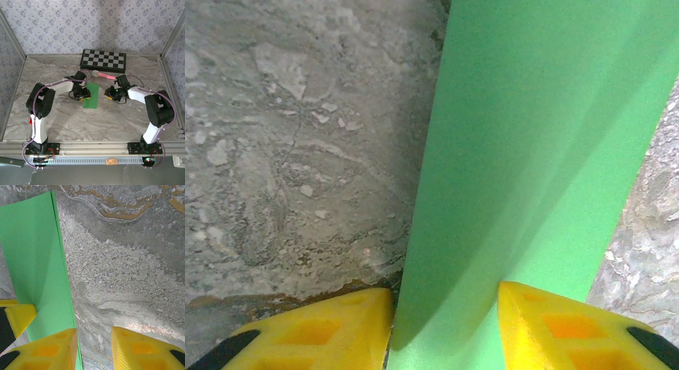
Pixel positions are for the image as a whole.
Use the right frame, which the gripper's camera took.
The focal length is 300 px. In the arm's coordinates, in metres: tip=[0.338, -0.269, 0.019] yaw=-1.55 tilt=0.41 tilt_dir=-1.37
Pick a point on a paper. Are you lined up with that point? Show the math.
Paper: at (532, 154)
Spot straight below the gripper: (440, 299)
Offset right in the picture ~ 0.029 m
Offset up in the picture ~ 0.042 m
Picture right, in the arm's axes = (cos(yaw), sin(yaw)) = (cos(-1.55), sin(-1.55)) = (0.021, -1.000)
Picture up, in the arm's axes = (-sin(yaw), cos(yaw)) = (1.000, 0.021)
Move = offset right * picture right + offset up * picture up = 0.029 * (0.021, -1.000) + 0.042 * (1.000, 0.021) = (0.043, -0.028) m
New position = tip + move = (0.338, -0.269) + (0.043, -0.028) = (0.381, -0.297) m
Distance to move = sqrt(0.043**2 + (-0.028)**2) = 0.051 m
Lined up (within 0.02 m)? 0.051 >= 0.02, so no
